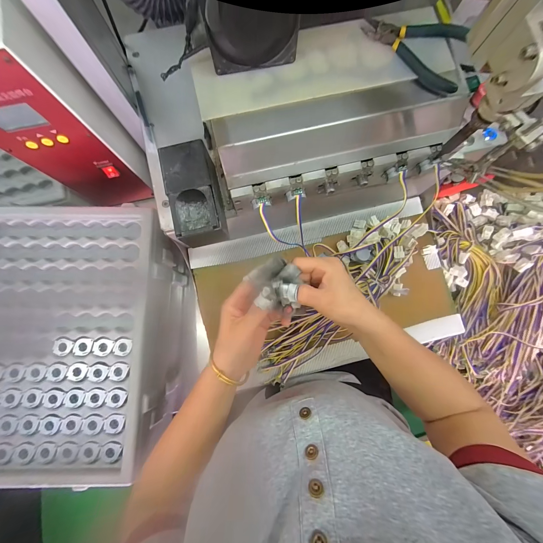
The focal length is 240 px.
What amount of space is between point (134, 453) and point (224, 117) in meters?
0.449

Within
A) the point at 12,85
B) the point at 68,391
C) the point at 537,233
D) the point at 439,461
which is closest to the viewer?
the point at 439,461

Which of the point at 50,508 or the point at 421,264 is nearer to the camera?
the point at 421,264

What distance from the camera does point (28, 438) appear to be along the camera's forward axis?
339 mm

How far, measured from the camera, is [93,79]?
30.1 cm

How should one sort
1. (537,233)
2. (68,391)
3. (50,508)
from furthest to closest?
1. (50,508)
2. (537,233)
3. (68,391)

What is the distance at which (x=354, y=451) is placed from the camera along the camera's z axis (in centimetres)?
20.9

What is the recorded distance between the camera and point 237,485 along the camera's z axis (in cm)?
20.5

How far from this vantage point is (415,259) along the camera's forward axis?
0.466 metres

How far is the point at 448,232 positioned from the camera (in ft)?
1.535

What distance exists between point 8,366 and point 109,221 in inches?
10.12

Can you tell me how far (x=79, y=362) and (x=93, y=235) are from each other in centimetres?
19.8

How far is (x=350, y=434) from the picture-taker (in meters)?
0.217

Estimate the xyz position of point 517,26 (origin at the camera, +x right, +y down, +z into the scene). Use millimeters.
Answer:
(173, -173, 169)

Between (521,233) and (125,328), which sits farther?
(521,233)

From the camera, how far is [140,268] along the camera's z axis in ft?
1.218

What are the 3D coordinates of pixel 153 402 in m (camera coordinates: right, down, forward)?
(-0.177, 0.197, 0.361)

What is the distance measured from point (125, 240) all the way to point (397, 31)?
45.5cm

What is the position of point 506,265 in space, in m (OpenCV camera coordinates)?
(0.458, -0.012, 0.467)

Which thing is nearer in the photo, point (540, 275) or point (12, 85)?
point (12, 85)

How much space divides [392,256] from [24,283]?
0.586 metres

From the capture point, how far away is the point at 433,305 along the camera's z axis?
45.3 centimetres

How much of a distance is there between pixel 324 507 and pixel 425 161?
37.8cm
